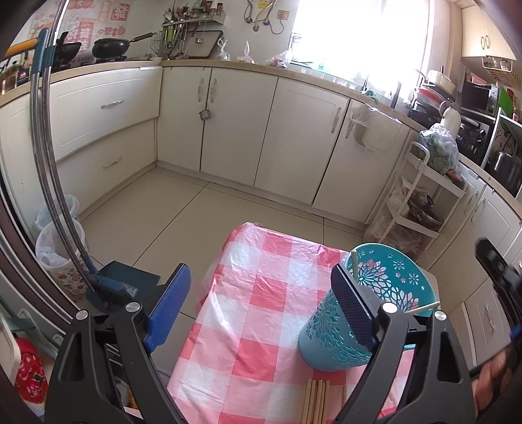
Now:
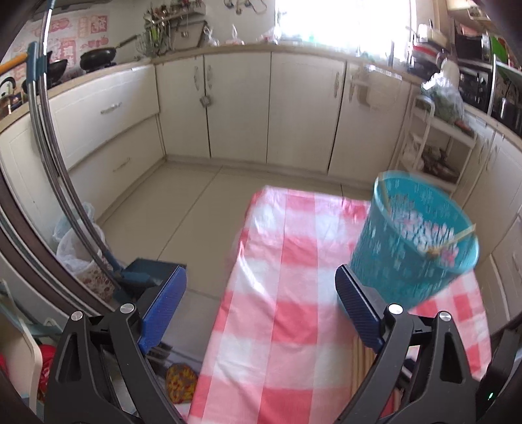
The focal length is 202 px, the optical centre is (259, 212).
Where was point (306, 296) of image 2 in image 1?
[269, 338]
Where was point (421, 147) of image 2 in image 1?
[409, 192]
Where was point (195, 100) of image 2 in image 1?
[195, 112]
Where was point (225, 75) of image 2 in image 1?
[229, 93]
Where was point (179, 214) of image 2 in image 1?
[160, 223]
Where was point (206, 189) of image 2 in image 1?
[190, 203]
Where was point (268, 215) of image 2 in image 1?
[244, 254]
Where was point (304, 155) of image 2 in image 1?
[292, 185]
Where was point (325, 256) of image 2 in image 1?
[292, 302]
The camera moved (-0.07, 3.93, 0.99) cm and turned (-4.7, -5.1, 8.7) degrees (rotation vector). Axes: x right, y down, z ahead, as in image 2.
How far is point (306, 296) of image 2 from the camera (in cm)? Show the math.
In image 1: (269, 338)
Lens distortion: too large to triangulate
Estimated depth ≈ 23.8 cm
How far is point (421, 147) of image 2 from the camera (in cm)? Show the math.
In image 1: (409, 192)
Lens distortion: too large to triangulate
Estimated depth ≈ 65.1 cm
